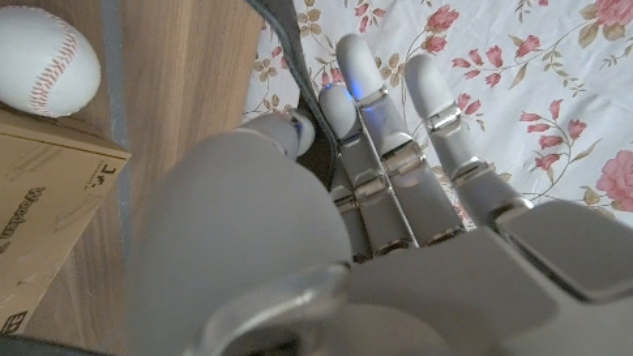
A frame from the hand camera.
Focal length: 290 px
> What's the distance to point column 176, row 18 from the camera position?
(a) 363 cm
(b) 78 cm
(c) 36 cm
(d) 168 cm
(c)
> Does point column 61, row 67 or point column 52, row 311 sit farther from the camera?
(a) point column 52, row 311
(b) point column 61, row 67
(a)
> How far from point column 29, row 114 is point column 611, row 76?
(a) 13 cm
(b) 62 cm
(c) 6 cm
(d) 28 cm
(b)
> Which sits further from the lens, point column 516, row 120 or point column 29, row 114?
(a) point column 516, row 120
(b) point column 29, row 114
(a)
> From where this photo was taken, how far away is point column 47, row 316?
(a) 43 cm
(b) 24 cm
(a)
